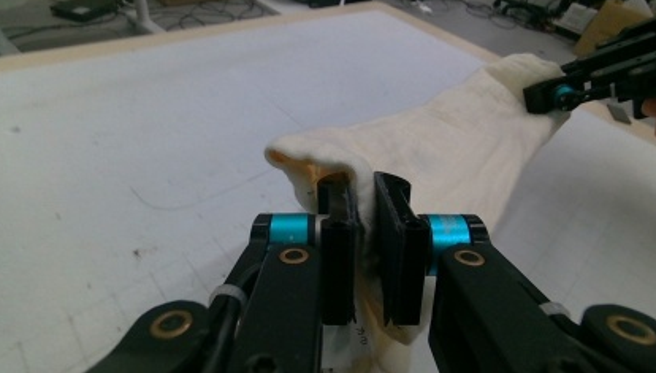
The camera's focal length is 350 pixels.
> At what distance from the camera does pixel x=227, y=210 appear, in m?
0.229 meters
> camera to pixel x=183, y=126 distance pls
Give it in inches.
11.2 inches
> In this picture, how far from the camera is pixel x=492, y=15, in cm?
296.2 centimeters
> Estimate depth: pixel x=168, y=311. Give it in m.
0.056 meters
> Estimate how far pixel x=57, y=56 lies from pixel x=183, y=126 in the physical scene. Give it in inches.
7.3 inches
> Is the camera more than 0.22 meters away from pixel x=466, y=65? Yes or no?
yes
